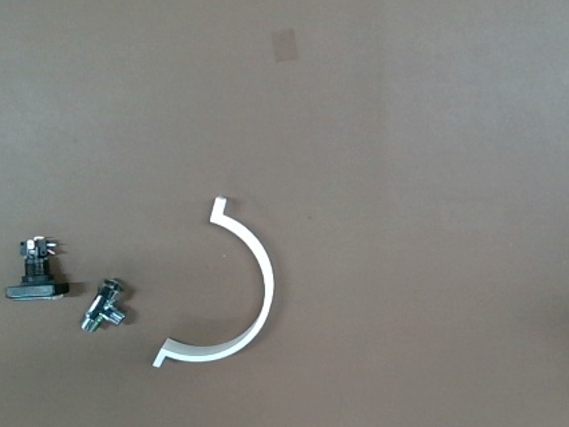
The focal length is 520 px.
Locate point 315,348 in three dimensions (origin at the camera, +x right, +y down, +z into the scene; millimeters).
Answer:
(34, 149, 563)

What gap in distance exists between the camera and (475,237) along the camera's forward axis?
54.1cm

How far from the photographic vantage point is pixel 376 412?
568 millimetres

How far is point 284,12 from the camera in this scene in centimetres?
52.7

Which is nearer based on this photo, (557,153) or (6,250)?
(557,153)

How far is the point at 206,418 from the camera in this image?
0.578 metres

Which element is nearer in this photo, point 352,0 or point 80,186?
point 352,0

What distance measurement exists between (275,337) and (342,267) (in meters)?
0.108

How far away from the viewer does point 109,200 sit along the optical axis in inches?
21.91

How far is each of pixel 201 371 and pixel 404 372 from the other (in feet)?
0.743

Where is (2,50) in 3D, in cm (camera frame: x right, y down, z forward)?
(-28.0, -16.1, 54.5)

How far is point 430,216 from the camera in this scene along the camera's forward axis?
1.774 feet

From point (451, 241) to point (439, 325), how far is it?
95 millimetres

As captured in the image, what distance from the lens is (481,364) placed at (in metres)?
0.556

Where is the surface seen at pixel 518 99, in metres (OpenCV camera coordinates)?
(0.240, -0.117, 0.523)

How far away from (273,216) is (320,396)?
0.688 ft

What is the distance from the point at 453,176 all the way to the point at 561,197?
0.392 ft

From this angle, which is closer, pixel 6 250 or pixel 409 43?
pixel 409 43

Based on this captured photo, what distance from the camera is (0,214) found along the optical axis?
56.4 cm

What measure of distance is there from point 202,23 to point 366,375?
1.335 ft

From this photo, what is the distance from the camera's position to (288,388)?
0.569 m
